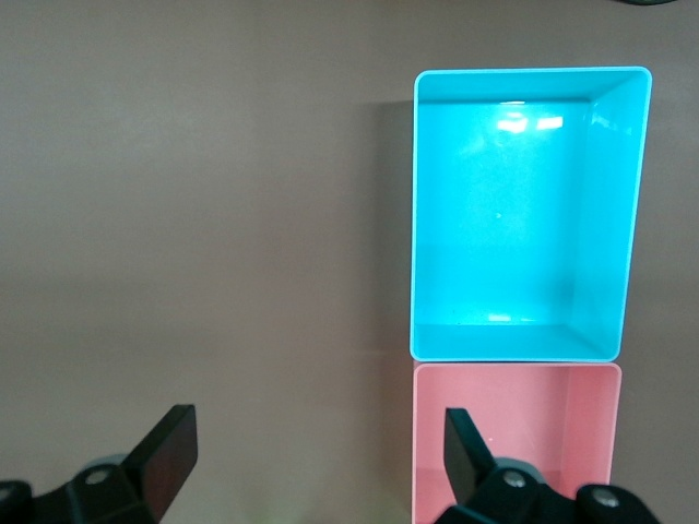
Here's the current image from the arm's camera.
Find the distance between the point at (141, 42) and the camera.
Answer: Around 54 cm.
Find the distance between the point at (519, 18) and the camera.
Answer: Around 51 cm.
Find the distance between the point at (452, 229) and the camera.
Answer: Around 57 cm.
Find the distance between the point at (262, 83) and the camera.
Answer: Around 54 cm.
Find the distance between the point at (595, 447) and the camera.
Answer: Around 54 cm.
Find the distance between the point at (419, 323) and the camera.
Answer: Around 59 cm.
